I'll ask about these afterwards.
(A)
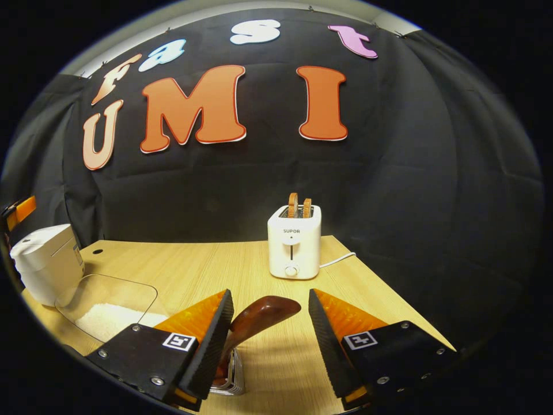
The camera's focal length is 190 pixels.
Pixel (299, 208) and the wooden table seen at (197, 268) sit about 37.2 centimeters from each other.
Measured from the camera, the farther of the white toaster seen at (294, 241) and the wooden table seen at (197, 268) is the wooden table.
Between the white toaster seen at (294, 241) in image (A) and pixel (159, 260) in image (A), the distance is 47.6 centimeters.
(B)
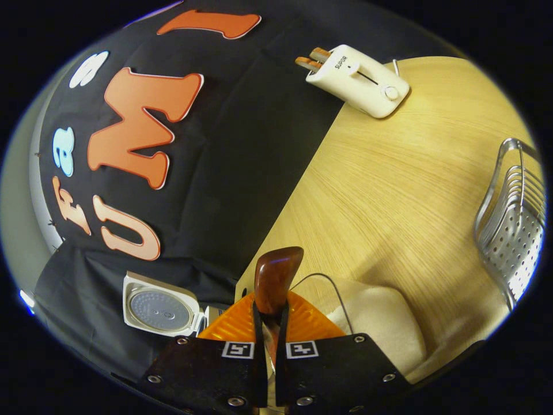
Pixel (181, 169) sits 47.2 centimeters from the camera.
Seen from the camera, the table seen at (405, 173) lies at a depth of 24.6 centimeters.
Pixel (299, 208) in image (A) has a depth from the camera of 52.9 centimeters.
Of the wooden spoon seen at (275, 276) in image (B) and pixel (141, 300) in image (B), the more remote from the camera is pixel (141, 300) in image (B).
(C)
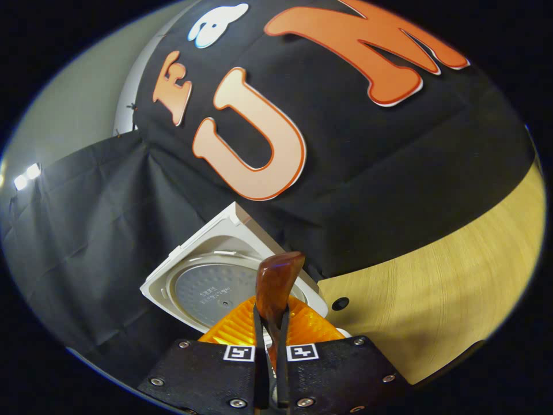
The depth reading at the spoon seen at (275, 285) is 9.5 centimeters.
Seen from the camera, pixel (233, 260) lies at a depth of 19.2 centimeters.
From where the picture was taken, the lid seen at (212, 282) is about 20.9 centimeters away.
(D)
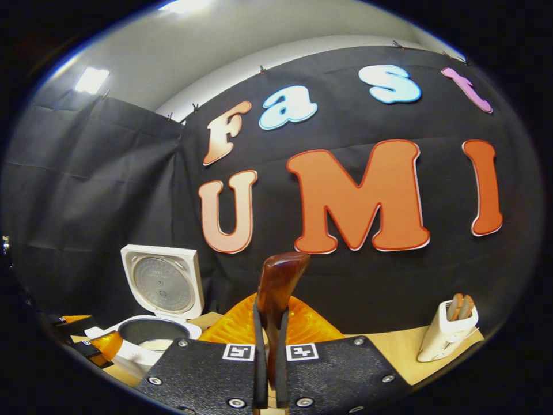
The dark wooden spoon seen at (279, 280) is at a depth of 9.3 centimeters.
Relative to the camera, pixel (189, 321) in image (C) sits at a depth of 25.6 centimeters.
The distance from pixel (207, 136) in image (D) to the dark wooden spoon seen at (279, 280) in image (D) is 90.4 centimeters.
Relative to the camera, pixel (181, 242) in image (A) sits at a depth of 64.6 centimeters.
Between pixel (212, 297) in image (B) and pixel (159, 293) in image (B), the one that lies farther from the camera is pixel (212, 297) in image (B).
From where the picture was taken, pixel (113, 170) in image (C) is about 70.6 centimeters away.
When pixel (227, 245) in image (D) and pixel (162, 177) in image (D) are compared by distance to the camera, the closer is pixel (227, 245) in image (D).
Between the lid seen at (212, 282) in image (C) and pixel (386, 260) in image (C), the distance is 51.0 centimeters.
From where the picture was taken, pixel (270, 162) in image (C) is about 43.4 centimeters away.
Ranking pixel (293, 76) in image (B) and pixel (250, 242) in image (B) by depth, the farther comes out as pixel (250, 242) in image (B).
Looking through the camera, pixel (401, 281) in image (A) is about 51.6 centimeters away.
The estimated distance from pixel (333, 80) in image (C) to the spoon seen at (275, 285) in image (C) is 37.4 centimeters.
